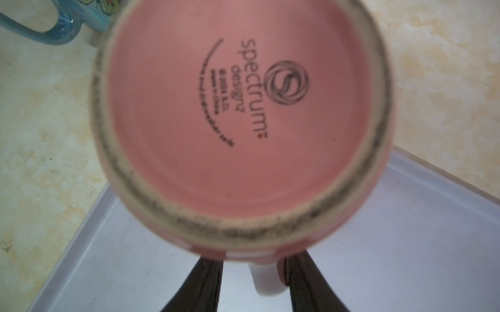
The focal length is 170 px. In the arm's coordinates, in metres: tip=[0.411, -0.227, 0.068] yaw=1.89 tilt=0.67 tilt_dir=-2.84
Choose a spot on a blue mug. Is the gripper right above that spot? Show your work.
Blue mug: pixel (92, 12)
Spot straight below the gripper: (251, 227)
Gap right in the picture ≈ -0.135 m
Gap up in the picture ≈ 0.167 m
Picture right, in the arm's axes = (cos(yaw), sin(yaw)) = (cos(1.89), sin(1.89)) = (-0.314, 0.949)
Picture up, in the arm's axes = (-sin(yaw), cos(yaw)) = (-0.949, -0.314)
Move = gap right · picture right + gap up · picture up = -0.135 · (-0.314, 0.949) + 0.167 · (-0.949, -0.314) = (-0.116, -0.181) m
Target = tip + move = (0.411, -0.227) + (-0.116, -0.181) = (0.295, -0.408) m
Length of the move = √((-0.116)² + (-0.181)²) = 0.215 m
Lined up (within 0.02 m)? 0.215 ≥ 0.02, so no
